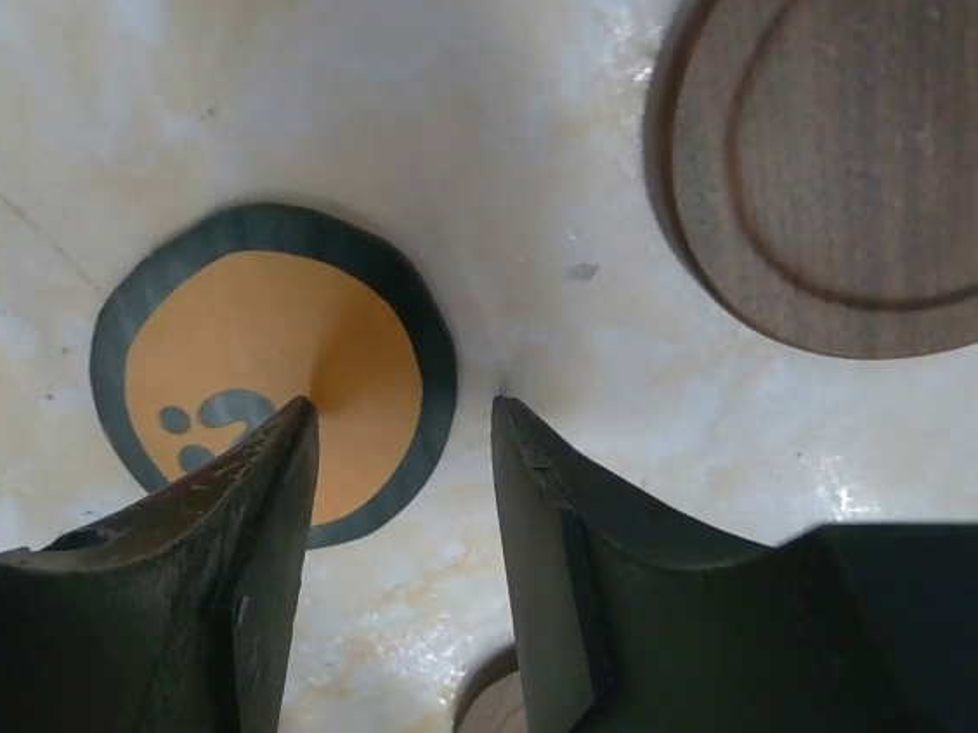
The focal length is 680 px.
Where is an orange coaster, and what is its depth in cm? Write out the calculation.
Location: (274, 304)
Edge pixels: (104, 306), (449, 426)
Apparent size = √((449 - 104)² + (426 - 306)²) = 365 px
Actual size ≈ 8.2 cm
Depth = focal length · actual size / apparent size = 680 · 8.2 / 365 = 15.3 cm
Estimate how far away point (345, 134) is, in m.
0.131
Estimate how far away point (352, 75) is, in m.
0.126
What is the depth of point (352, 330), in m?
0.146
